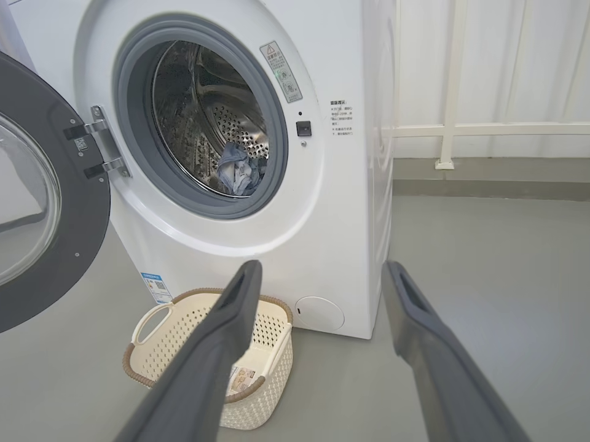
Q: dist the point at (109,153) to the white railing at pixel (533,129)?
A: Around 124.2 cm.
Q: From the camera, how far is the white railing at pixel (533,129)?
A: Around 98.2 cm.
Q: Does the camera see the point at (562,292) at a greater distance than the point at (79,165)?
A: Yes.
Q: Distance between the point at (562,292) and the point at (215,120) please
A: Around 90.1 cm.
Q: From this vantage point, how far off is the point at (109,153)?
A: Around 56.2 cm.
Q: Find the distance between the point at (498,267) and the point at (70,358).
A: Around 105.2 cm.
